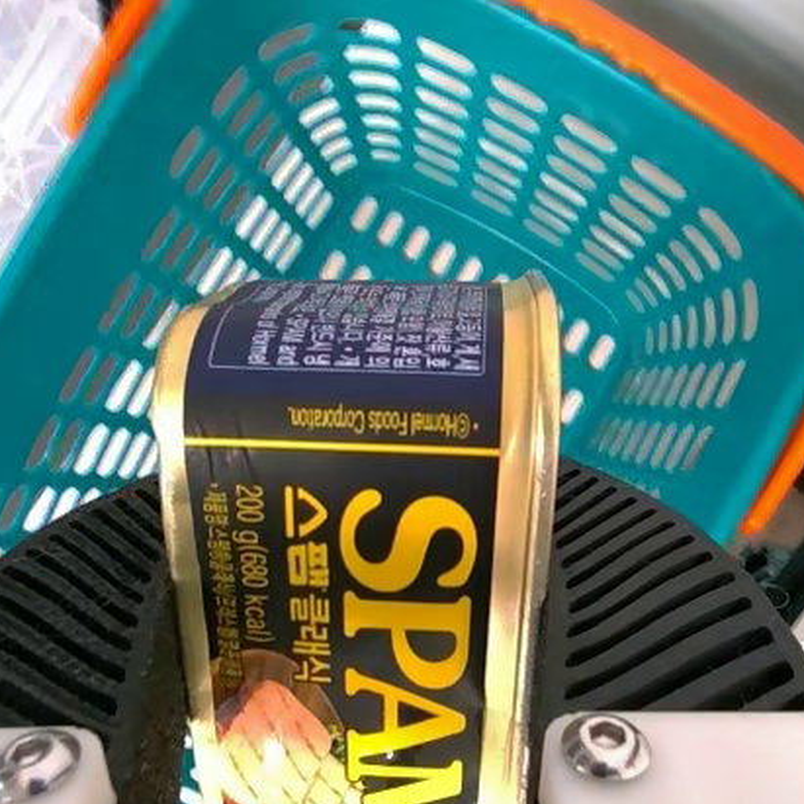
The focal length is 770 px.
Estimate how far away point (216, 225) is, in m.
0.360
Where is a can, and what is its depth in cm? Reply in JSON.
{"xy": [355, 429], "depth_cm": 9.0}
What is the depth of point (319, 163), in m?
0.410
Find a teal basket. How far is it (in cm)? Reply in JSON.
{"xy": [272, 135], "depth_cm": 36.1}
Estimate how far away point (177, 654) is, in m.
0.101
